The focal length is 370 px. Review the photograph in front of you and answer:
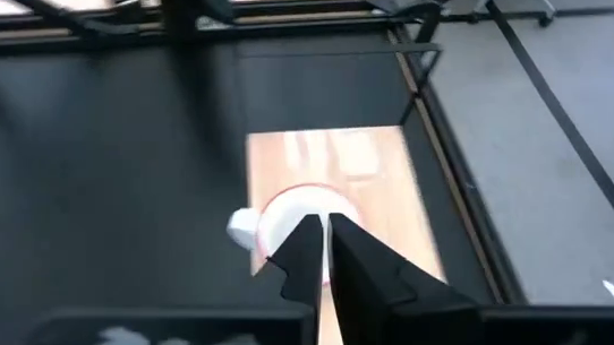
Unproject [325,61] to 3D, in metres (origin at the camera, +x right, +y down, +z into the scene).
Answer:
(0.029, -0.177, 0.588)

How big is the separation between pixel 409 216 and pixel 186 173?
0.279m

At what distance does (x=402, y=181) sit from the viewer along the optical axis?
44.0 centimetres

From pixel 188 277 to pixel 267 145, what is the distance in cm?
17.8

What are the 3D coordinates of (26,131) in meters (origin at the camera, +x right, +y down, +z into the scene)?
(-0.380, -0.055, 0.476)

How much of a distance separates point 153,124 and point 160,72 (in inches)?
3.87

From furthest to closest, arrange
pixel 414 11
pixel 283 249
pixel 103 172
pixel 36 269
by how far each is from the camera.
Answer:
pixel 414 11 > pixel 103 172 > pixel 36 269 > pixel 283 249

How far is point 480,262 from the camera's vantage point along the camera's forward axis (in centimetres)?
44.2

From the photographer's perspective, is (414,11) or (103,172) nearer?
(103,172)

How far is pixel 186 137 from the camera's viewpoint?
497mm

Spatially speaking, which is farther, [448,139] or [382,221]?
[448,139]

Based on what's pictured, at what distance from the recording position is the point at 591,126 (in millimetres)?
1666

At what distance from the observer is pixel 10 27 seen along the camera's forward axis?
0.545 m

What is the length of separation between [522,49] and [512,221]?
1004 millimetres

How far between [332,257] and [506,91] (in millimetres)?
1943

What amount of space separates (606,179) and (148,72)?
1746mm

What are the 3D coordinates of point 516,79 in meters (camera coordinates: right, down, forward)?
(0.994, -0.444, 1.800)

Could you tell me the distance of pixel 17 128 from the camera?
47.8 centimetres

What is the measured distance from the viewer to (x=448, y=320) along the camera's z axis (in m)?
0.042

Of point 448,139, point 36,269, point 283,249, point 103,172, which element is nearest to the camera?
point 283,249

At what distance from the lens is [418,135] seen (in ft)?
1.717

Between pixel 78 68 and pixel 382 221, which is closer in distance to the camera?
pixel 382 221

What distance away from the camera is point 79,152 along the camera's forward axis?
1.541 ft
